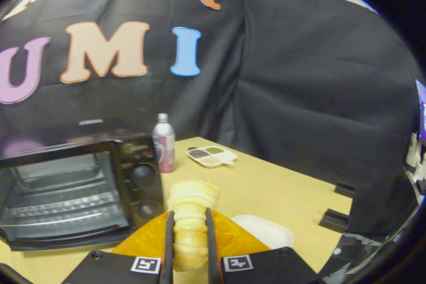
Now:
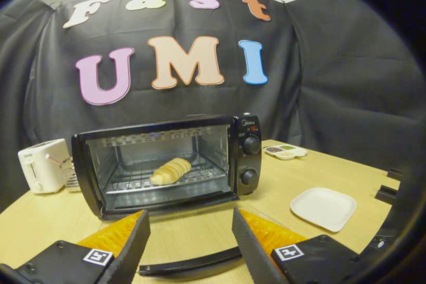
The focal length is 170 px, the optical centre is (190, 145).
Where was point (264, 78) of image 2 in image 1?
[196, 70]
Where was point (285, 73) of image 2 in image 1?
[222, 64]
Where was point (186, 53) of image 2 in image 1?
[106, 40]
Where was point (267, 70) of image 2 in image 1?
[201, 61]
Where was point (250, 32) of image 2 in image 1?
[191, 19]
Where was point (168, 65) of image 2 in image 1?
[83, 54]
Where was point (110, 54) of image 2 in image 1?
[25, 45]
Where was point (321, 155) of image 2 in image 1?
[254, 161]
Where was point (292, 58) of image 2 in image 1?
[233, 49]
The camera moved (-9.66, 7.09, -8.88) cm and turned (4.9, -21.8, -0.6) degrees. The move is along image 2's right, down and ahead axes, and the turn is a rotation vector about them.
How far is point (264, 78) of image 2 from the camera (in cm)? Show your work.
In image 1: (196, 70)
Lens distortion: too large to triangulate
Depth ≈ 84.3 cm
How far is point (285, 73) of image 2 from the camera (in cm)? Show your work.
In image 1: (222, 64)
Lens distortion: too large to triangulate
Depth ≈ 85.9 cm
